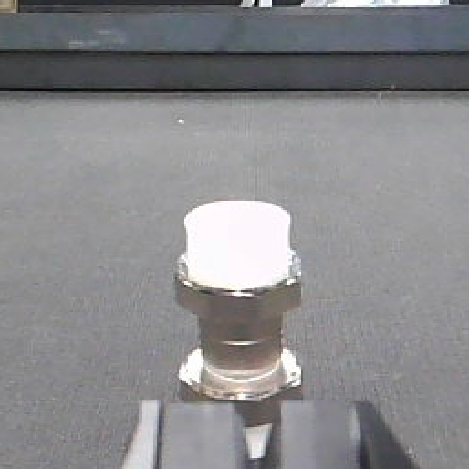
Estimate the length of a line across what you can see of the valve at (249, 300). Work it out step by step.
Physical size: about 4.4 cm
Edge pixels: (177, 300), (300, 300)
Size in pixels = 300 - 177 = 123 px
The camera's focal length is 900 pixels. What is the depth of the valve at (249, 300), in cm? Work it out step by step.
Depth = focal length * physical size / size in pixels = 900 * 4.4 / 123 = 32.2 cm
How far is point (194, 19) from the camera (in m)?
0.927
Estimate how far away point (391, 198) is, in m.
0.634
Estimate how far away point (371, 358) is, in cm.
42.6
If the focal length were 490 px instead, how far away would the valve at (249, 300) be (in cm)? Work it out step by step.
Depth = focal length * physical size / size in pixels = 490 * 4.4 / 123 = 17.5 cm
